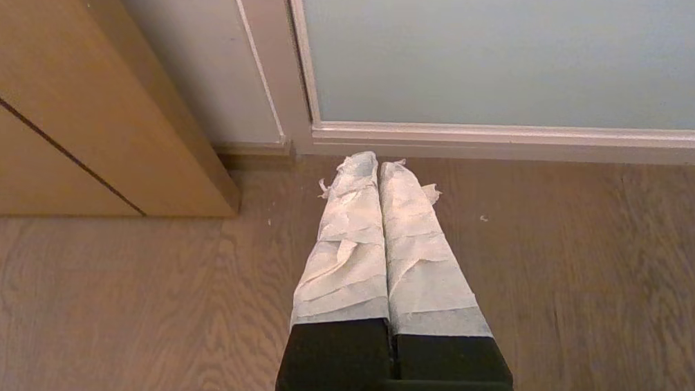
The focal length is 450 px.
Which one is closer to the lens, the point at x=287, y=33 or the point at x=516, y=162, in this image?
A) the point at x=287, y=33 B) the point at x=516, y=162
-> A)
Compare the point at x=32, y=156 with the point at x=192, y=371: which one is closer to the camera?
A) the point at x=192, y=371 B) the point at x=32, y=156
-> B)
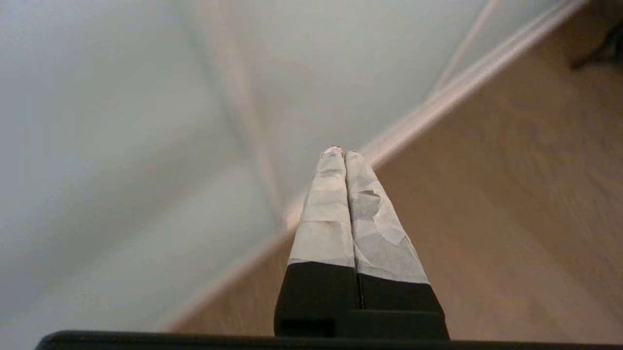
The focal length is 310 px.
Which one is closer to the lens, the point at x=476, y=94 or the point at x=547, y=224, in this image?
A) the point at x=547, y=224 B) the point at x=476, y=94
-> A)
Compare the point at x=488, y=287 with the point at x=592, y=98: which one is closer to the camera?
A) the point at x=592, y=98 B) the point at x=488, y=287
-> B)
